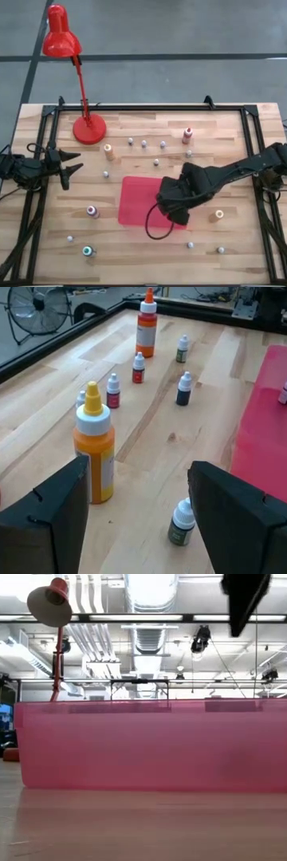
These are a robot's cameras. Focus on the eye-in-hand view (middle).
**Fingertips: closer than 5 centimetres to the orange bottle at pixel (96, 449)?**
No.

